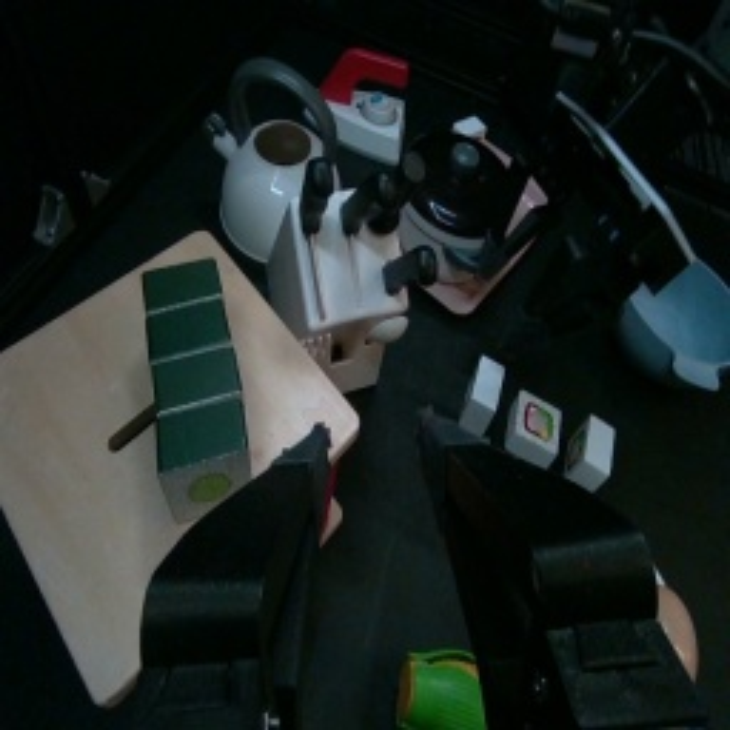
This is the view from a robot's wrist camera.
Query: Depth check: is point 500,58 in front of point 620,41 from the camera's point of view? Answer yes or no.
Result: no
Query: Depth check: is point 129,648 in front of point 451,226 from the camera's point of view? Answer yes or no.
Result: yes
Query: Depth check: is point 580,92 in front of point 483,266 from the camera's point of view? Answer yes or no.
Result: yes
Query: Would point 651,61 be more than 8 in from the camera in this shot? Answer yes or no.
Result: yes
